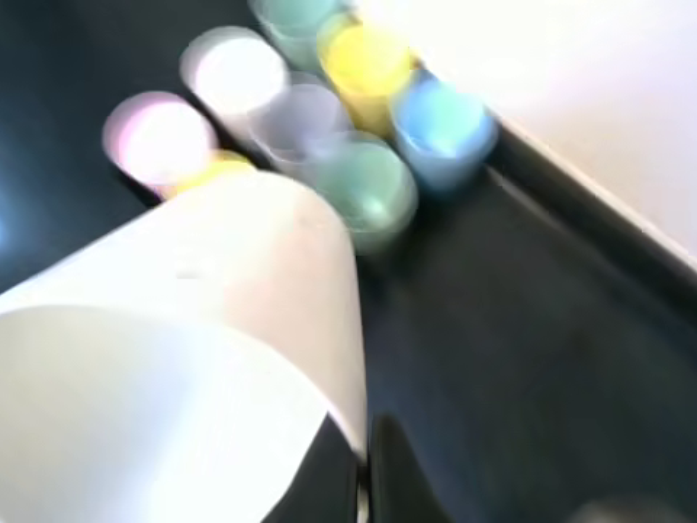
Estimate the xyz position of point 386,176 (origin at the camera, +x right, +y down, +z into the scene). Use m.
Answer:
(0.030, -0.066, 0.368)

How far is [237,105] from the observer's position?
38.0 cm

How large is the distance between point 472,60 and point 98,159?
0.37 meters

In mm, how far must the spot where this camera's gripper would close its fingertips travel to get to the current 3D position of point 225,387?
42

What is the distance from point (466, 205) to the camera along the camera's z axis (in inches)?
17.12

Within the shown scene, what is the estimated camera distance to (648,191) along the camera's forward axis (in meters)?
0.36

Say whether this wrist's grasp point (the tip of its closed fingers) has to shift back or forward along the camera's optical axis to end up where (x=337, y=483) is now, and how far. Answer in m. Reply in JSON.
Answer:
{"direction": "back", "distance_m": 0.028}

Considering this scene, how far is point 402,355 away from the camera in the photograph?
1.312ft

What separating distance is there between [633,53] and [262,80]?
26.6 cm

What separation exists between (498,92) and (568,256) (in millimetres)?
156

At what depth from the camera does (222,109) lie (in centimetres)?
37.9

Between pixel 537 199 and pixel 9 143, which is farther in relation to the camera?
pixel 9 143

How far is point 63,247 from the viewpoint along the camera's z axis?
451 mm

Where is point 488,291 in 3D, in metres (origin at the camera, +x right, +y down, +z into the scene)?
(0.122, 0.026, 0.411)

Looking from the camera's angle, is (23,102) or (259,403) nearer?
(259,403)

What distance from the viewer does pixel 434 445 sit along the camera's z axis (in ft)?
1.24

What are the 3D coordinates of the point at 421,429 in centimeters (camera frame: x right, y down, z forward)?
(6.0, 13.6, 38.3)

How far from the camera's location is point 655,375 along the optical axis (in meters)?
0.38

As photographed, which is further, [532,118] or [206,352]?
[532,118]

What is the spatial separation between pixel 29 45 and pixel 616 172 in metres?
0.60

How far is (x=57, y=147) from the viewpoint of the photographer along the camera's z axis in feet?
1.59

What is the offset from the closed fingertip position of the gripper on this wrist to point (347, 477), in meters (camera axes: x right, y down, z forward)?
(-0.003, -0.003, -0.026)

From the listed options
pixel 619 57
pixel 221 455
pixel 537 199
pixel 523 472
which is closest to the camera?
pixel 221 455

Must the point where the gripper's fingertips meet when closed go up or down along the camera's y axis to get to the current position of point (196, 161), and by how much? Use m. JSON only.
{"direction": "up", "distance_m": 0.111}

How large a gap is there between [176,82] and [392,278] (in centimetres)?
30.4

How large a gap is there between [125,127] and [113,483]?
347 millimetres

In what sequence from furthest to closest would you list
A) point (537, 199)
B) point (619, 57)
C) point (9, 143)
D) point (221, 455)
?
point (9, 143)
point (537, 199)
point (619, 57)
point (221, 455)
